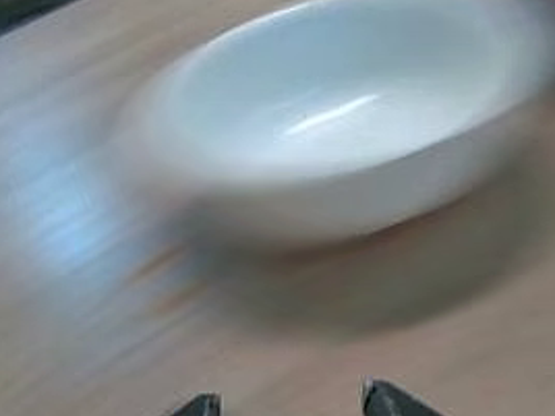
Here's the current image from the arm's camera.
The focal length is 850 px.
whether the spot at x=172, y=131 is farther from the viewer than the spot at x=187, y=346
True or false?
true

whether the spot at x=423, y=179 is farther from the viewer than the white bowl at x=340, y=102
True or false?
false

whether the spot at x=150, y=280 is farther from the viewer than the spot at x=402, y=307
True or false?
true

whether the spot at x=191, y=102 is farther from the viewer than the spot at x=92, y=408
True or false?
true

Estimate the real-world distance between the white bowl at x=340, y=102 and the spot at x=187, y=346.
approximately 0.144 m

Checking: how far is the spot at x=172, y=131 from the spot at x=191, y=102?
approximately 0.023 m

